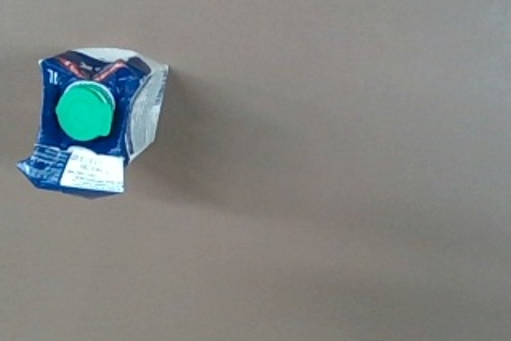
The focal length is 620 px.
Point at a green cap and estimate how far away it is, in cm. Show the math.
Position in the image: (87, 112)
Edge pixels: (84, 80), (84, 141)
Apparent size = 141 − 80 = 61 px
Real size ≈ 3.6 cm
Distance from the camera = focal length × real size / apparent size = 620 × 3.6 / 61 = 36.6 cm
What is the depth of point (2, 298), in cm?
58.1
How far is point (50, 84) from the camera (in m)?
0.373
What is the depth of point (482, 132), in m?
0.563
